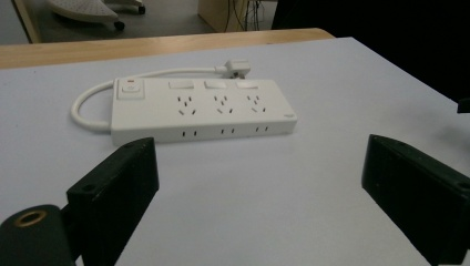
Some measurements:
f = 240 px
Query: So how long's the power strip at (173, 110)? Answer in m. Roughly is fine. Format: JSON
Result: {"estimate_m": 0.21}
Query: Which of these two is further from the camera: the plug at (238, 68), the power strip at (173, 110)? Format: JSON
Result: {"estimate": "plug"}
